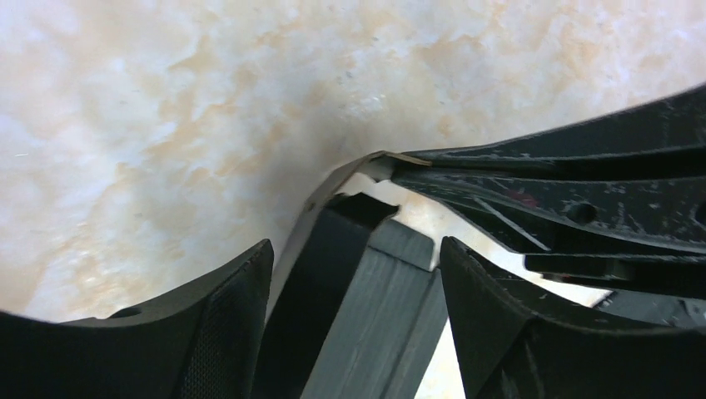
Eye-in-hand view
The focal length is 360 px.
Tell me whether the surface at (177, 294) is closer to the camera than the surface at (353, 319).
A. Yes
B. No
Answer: A. Yes
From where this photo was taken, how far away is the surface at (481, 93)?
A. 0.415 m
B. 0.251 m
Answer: B. 0.251 m
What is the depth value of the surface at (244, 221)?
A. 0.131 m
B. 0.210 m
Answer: B. 0.210 m
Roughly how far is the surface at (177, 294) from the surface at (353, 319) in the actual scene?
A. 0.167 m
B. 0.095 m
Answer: A. 0.167 m
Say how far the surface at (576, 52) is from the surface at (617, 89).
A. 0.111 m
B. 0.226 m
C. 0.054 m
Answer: C. 0.054 m
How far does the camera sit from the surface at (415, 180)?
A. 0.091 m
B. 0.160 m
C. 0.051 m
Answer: B. 0.160 m
